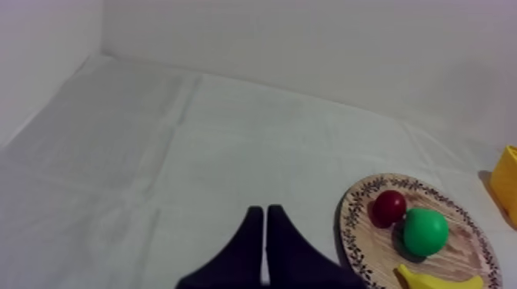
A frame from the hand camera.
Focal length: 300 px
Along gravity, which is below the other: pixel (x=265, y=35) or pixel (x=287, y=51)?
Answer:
pixel (x=287, y=51)
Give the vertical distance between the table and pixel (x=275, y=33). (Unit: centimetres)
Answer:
12.5cm
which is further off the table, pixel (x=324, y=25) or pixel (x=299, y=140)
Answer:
pixel (x=324, y=25)
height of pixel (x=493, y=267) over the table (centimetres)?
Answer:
0.0cm
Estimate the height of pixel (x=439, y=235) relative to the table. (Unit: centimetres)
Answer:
5.0cm
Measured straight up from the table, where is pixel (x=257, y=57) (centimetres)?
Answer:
6.1cm
